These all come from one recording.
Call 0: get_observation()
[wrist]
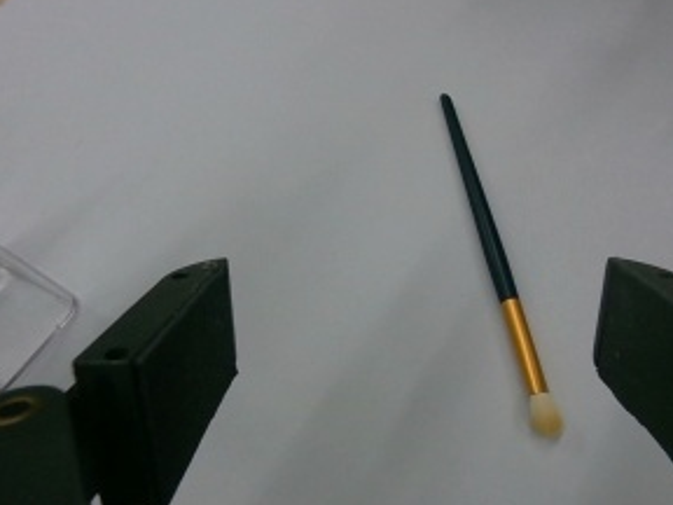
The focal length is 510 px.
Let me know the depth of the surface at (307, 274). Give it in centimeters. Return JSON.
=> {"value_cm": 21}
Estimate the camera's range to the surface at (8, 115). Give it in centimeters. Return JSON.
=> {"value_cm": 27}
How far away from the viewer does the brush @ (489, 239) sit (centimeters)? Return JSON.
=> {"value_cm": 20}
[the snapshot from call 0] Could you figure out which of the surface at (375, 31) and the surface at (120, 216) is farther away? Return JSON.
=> {"value": "surface at (375, 31)"}
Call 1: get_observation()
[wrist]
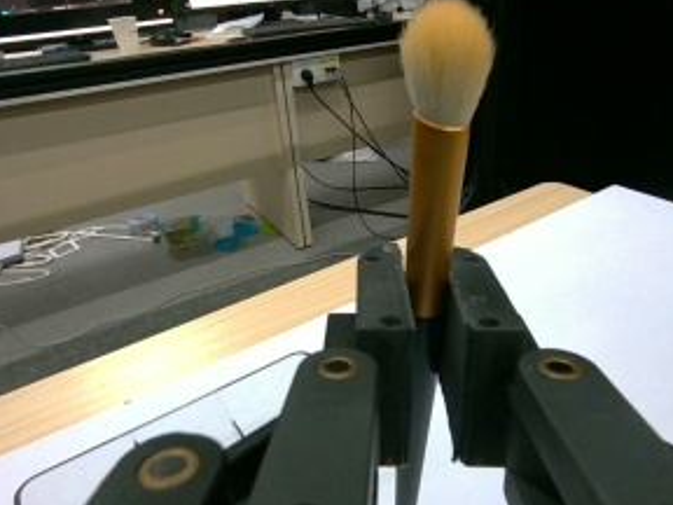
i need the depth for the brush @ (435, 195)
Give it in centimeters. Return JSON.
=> {"value_cm": 9}
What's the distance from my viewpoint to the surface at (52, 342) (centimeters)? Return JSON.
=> {"value_cm": 152}
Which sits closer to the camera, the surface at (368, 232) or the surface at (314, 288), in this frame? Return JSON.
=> {"value": "surface at (314, 288)"}
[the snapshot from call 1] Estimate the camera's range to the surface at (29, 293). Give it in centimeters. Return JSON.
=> {"value_cm": 177}
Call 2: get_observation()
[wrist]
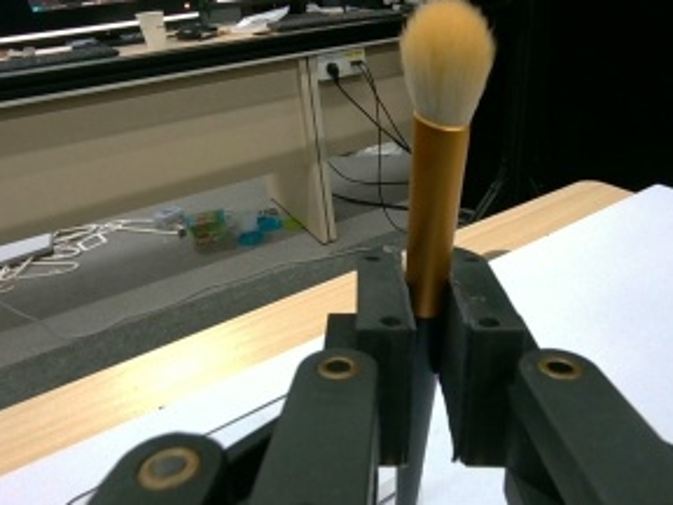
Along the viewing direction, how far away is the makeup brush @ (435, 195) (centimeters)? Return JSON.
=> {"value_cm": 9}
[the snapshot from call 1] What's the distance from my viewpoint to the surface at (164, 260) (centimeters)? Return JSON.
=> {"value_cm": 188}
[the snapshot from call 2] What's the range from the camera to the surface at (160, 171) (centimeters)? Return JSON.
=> {"value_cm": 147}
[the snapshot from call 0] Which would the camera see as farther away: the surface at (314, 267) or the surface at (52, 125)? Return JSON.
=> {"value": "surface at (52, 125)"}
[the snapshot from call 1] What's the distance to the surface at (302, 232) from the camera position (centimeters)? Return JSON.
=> {"value_cm": 180}
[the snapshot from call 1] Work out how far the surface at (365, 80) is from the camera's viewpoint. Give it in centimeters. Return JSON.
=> {"value_cm": 166}
